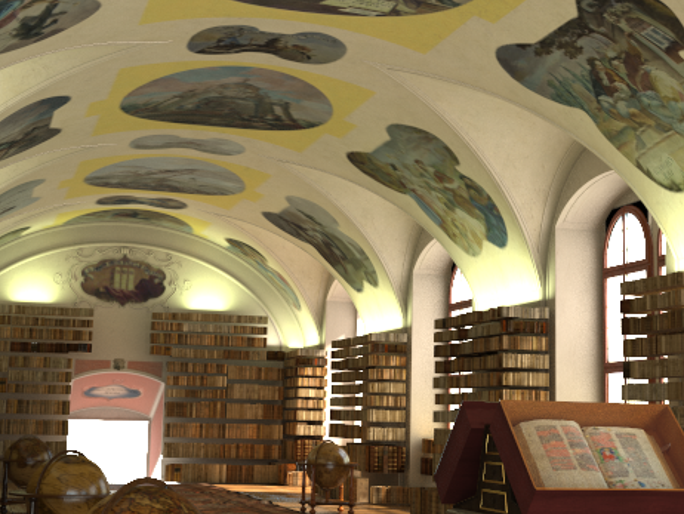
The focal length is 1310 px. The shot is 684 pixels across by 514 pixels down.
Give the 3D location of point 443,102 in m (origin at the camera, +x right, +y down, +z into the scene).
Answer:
(1.65, -2.50, 21.20)

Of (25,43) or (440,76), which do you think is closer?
(25,43)

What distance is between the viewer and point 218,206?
3432cm

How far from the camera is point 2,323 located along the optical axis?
3679 centimetres

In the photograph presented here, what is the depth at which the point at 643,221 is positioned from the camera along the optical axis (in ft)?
71.1

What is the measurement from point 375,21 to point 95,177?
547 inches

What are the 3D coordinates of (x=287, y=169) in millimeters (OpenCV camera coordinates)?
(-1167, -1894, 28351)

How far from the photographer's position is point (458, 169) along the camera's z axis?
76.2 ft

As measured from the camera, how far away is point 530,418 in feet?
28.3

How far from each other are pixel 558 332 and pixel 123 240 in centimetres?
1905

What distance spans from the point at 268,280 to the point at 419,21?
72.8 feet

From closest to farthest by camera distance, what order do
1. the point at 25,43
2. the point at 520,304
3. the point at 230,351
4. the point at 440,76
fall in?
1. the point at 25,43
2. the point at 440,76
3. the point at 520,304
4. the point at 230,351

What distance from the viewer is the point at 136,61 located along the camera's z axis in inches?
801

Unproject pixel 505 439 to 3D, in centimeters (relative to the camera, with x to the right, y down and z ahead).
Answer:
(106, 118, 858)

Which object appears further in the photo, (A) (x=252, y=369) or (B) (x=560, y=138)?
(A) (x=252, y=369)

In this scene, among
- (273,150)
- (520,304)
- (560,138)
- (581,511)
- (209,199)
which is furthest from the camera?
(209,199)

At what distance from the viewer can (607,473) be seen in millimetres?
8341

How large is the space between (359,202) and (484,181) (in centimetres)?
675

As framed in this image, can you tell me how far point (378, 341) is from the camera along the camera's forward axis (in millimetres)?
30349

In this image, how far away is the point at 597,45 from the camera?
16.7 m

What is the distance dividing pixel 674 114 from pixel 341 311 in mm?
21909

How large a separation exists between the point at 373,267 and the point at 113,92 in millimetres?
10452

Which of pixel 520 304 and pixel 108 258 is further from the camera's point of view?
pixel 108 258
